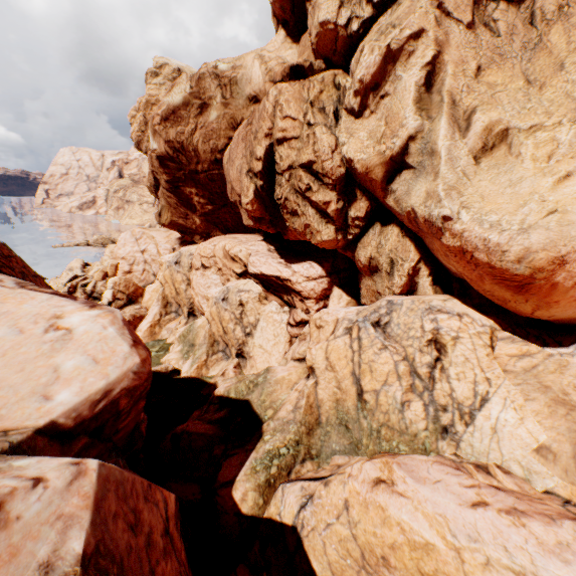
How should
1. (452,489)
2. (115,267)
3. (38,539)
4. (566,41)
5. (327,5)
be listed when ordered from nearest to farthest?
(38,539) < (452,489) < (566,41) < (327,5) < (115,267)

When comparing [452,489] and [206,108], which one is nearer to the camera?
[452,489]

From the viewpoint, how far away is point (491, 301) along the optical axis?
1323 centimetres

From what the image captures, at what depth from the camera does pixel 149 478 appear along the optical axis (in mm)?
14630

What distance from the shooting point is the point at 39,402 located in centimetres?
759

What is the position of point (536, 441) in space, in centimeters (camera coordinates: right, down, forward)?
(757, 468, 1029)

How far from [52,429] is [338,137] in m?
14.9

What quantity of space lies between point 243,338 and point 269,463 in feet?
42.3

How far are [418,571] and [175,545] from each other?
5.63m

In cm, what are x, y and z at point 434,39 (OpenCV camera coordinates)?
(554, -942, 1207)

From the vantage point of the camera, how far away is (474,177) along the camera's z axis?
10805 millimetres

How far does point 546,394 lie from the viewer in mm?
10444

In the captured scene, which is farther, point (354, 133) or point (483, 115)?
point (354, 133)

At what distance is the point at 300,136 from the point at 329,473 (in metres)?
14.7

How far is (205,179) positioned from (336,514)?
84.1 feet

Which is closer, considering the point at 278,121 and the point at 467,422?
the point at 467,422

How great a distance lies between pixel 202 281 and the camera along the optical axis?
2837 centimetres

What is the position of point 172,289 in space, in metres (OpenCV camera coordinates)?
(-12.66, 0.05, 34.67)

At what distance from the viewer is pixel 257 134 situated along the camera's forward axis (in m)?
17.2

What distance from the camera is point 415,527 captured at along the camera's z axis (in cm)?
825

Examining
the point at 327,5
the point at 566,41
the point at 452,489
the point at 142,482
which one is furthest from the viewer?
the point at 327,5

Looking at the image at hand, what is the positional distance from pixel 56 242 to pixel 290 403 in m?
85.6

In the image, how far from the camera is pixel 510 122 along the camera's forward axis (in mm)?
11068
